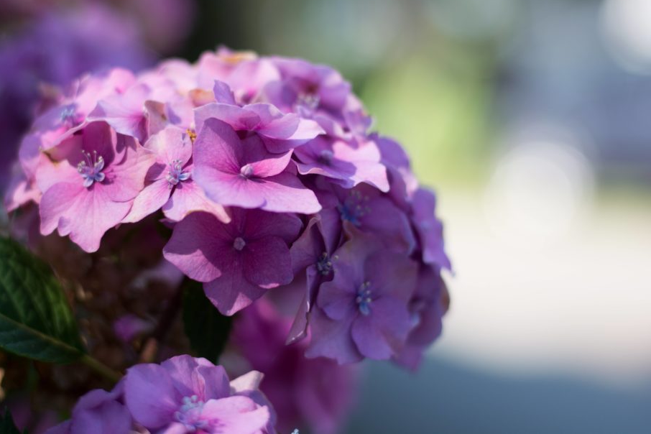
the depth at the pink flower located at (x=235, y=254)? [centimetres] 41cm from the camera.
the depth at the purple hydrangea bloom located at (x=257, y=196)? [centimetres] 39cm from the camera.
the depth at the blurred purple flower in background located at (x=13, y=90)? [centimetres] 66cm from the camera.
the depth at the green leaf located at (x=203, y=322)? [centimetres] 43cm from the camera.
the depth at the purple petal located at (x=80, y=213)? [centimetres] 42cm from the camera.
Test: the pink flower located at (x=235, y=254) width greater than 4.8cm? no
